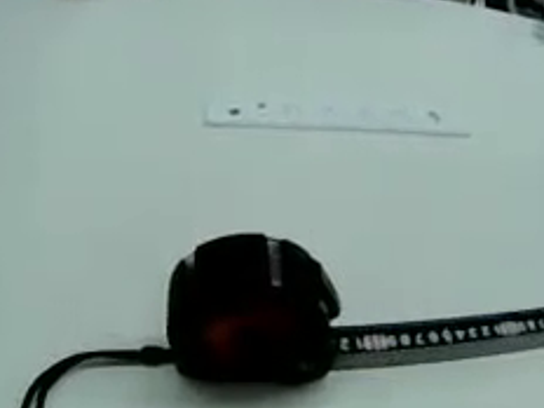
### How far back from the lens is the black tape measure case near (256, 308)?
22.2 centimeters

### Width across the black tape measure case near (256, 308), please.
8.6 centimeters

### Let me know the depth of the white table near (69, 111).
45.5 centimeters

